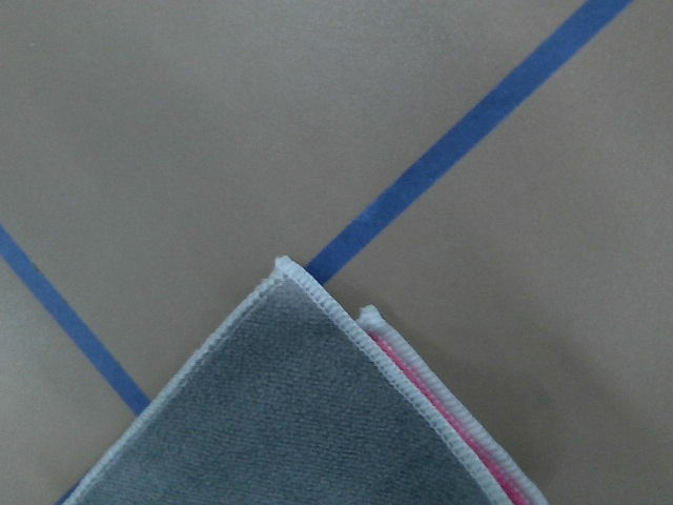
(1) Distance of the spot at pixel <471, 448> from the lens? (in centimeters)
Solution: Somewhere near 17.3 cm.
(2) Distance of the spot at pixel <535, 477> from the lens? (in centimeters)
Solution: Somewhere near 17.4 cm.
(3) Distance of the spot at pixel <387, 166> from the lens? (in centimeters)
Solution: Somewhere near 17.6 cm.
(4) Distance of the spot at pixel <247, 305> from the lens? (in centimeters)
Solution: Somewhere near 18.7 cm.
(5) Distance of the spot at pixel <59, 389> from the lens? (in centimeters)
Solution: Somewhere near 21.7 cm.
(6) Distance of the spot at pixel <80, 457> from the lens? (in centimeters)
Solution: Somewhere near 21.7 cm.
